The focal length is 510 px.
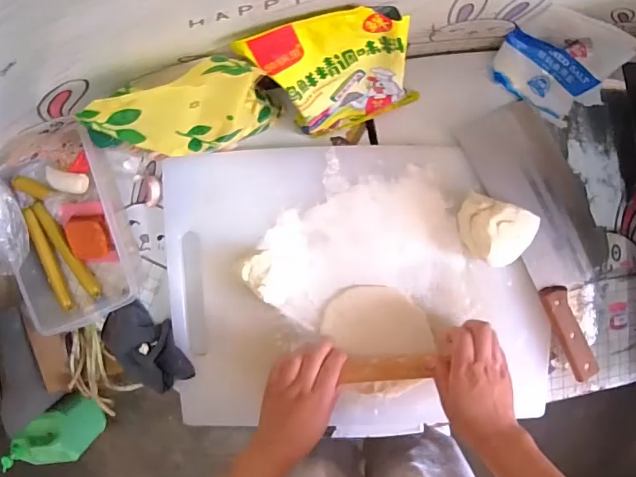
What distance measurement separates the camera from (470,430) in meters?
0.45

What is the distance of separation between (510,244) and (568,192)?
113 millimetres

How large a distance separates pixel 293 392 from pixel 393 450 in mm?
282

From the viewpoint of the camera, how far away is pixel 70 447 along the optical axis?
1.03 meters

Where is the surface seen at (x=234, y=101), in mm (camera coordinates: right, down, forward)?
(-68, -114, 406)

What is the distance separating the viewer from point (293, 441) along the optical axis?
47.4cm

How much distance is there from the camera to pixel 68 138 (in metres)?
0.53

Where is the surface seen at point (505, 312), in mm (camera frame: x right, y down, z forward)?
(210, 78, 540)

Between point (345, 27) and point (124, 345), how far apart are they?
42.6 cm

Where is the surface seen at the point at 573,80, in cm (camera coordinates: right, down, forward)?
(26.8, -18.2, 48.3)

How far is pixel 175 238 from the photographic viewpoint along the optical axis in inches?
22.11

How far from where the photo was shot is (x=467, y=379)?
1.539ft

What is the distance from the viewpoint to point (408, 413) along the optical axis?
21.98 inches

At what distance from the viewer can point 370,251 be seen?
54.3 centimetres

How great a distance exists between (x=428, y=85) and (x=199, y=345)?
0.39 metres

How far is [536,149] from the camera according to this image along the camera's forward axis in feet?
1.75
